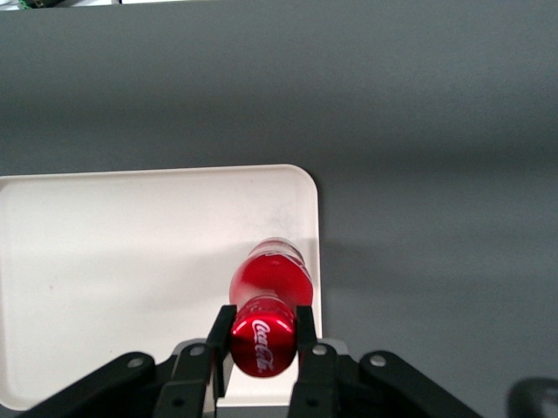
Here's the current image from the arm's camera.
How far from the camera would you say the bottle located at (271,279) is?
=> 17.8 cm
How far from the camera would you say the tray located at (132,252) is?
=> 37.7 cm
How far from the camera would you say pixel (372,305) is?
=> 37.2 cm
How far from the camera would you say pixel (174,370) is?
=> 9.9 cm
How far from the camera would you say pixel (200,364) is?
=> 10.3 cm
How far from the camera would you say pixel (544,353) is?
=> 36.8 cm
